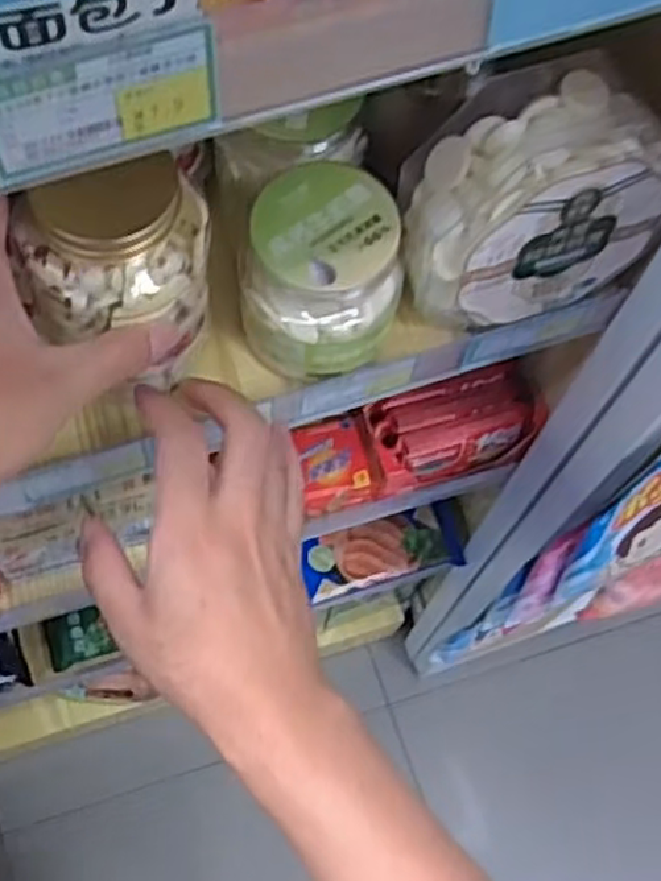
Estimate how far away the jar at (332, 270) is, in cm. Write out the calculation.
Edges: (322, 160), (322, 377)
Real size ≈ 11.2 cm
Size in pixels = 377 − 160 = 217 px
Focal length ≈ 960 px
Distance = focal length × real size ÷ size in pixels = 960 × 11.2 ÷ 217 = 49.5 cm
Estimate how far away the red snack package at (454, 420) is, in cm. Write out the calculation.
Edges: (372, 458), (543, 406)
Real size ≈ 14.1 cm
Size in pixels = √((543 − 372)² + (458 − 406)²) = 179 px
Distance = focal length × real size ÷ size in pixels = 960 × 14.1 ÷ 179 = 75.6 cm
